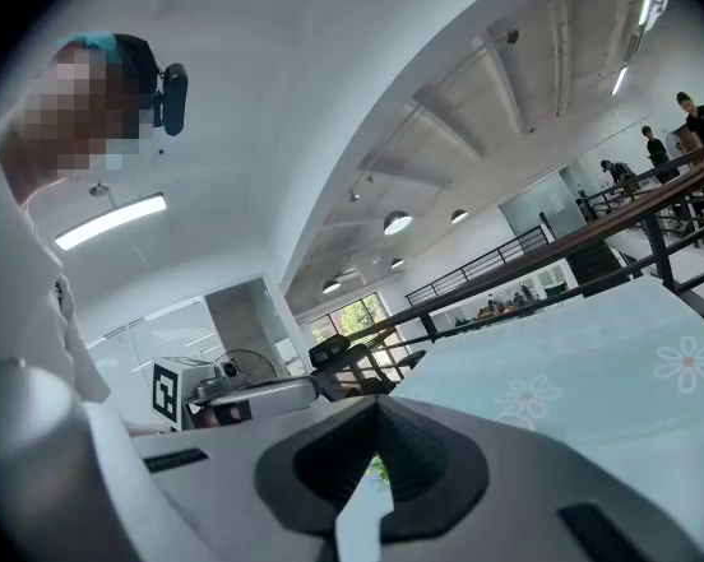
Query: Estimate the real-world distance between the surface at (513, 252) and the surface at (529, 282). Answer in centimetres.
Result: approx. 107.0 centimetres
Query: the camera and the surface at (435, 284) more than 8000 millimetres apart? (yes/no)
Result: no
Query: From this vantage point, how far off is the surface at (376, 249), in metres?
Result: approx. 6.400 metres
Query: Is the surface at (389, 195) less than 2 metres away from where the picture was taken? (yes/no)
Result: no
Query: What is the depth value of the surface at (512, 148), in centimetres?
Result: approx. 382.3 centimetres
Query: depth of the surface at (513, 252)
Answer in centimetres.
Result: approx. 485.9 centimetres
